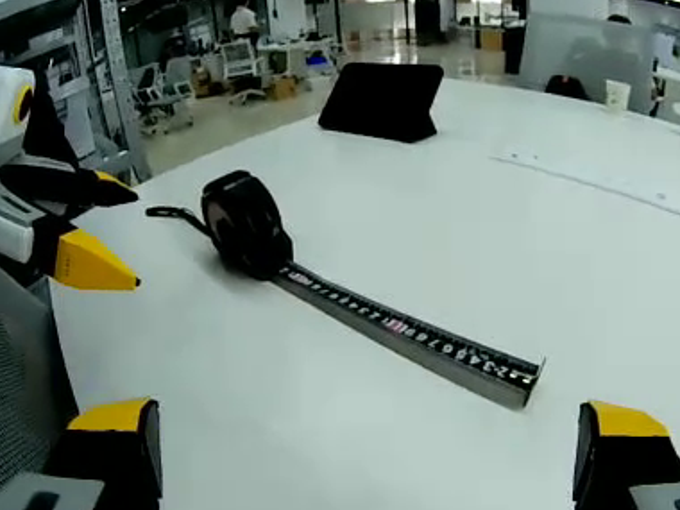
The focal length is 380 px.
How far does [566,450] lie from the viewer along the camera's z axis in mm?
166

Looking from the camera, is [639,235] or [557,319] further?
[639,235]

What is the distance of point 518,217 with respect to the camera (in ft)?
1.19

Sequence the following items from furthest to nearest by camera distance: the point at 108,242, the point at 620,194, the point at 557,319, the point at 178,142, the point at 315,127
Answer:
the point at 178,142 > the point at 315,127 > the point at 108,242 > the point at 620,194 > the point at 557,319

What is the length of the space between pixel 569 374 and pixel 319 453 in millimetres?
164

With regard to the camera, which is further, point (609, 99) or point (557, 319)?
point (609, 99)

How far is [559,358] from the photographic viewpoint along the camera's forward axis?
218 mm

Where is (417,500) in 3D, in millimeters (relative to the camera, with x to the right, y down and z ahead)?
(37, 128, 164)

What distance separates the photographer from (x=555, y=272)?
0.29 m

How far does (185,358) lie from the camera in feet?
0.86

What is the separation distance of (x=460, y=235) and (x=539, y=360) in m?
0.16

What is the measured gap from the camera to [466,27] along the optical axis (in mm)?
4099

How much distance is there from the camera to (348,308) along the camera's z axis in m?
0.28

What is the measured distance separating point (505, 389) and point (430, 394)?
46 mm

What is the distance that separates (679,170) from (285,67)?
4.64 metres

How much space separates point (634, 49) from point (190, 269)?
3.965 feet

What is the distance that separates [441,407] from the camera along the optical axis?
0.684ft

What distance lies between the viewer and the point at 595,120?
0.62 meters

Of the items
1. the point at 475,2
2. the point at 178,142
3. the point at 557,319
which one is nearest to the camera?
the point at 557,319

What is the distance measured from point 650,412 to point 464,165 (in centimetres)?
39.1

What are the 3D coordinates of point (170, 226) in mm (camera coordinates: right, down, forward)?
(-212, -32, 442)

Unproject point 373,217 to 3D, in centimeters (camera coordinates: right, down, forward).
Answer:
(3.5, -3.9, 39.6)

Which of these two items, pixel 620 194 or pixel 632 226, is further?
pixel 620 194
